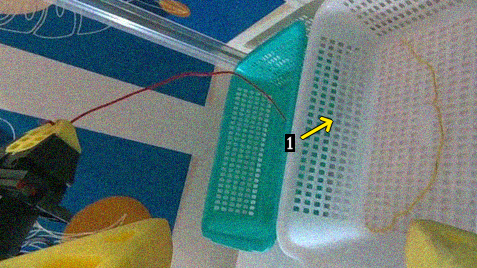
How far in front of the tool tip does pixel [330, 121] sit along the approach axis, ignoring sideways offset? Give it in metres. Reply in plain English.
Pixel [330, 121] lies ahead of the gripper tips, along the gripper axis, by 0.359 m.
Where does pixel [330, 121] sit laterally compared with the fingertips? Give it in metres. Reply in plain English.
Lining my fingers up with pixel [330, 121] takes a sideways move of 0.060 m right.
